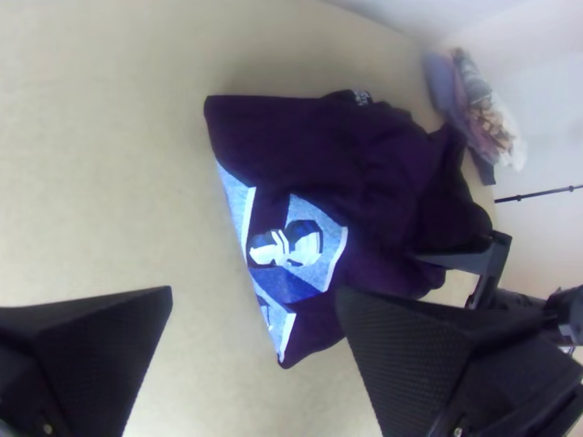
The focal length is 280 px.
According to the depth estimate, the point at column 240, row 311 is 19.8 cm from the camera.
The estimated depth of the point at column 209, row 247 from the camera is 19.1 cm.
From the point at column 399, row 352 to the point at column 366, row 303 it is 2.2 cm.
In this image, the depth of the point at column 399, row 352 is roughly 6.5 cm.
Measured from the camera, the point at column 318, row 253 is 17.4 cm away.
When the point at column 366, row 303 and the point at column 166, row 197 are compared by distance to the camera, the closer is the point at column 366, row 303.
